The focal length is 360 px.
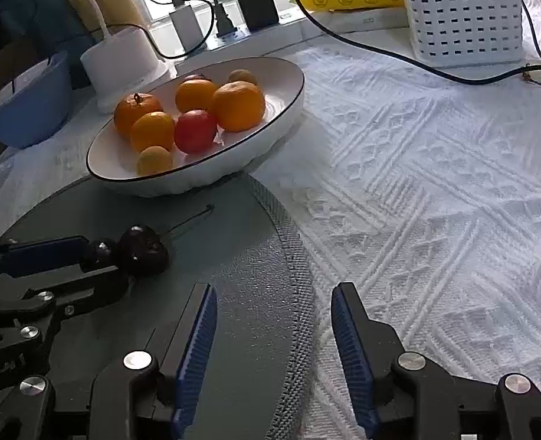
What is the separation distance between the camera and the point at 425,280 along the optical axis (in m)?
0.145

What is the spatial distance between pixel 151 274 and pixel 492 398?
6.54 inches

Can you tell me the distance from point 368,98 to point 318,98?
0.136 feet

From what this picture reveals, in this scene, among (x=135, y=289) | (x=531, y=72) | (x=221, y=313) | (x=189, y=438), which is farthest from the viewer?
(x=531, y=72)

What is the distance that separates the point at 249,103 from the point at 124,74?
0.262 metres

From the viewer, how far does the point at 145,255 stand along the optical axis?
0.181m

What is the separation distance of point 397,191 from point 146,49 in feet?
1.261

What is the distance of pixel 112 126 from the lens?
29.2 centimetres

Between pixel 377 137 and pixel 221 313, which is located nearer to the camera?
pixel 221 313

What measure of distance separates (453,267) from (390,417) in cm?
9.5

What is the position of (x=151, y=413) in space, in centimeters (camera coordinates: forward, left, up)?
(6.9, 2.6, -4.3)

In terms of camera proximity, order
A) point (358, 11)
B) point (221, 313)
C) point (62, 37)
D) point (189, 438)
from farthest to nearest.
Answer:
point (62, 37) → point (358, 11) → point (221, 313) → point (189, 438)

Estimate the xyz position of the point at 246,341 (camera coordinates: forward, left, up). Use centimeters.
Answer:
(15.0, 1.0, -5.2)

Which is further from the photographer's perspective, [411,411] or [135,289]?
[135,289]

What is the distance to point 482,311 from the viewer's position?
0.409 ft

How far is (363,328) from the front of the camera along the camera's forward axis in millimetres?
93

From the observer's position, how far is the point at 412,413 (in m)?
0.067

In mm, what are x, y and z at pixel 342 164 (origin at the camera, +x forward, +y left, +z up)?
(212, -43, 33)

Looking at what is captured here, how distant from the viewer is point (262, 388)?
0.133 meters

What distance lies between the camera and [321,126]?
24.5 cm

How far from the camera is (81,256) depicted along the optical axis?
190 millimetres

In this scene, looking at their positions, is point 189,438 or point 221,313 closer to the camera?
point 189,438

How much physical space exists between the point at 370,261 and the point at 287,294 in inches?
1.59
